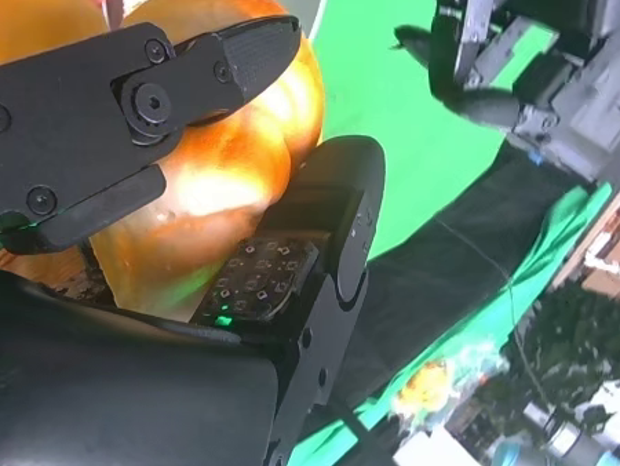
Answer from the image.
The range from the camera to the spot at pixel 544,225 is 114.8cm.
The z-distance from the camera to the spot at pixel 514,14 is 28.6cm.
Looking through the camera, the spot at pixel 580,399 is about 399.1cm away.
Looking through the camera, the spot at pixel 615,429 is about 405.0cm away.
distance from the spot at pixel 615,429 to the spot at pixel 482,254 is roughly 379.3cm
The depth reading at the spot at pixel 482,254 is 110.3cm.
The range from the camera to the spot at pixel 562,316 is 406.6cm.
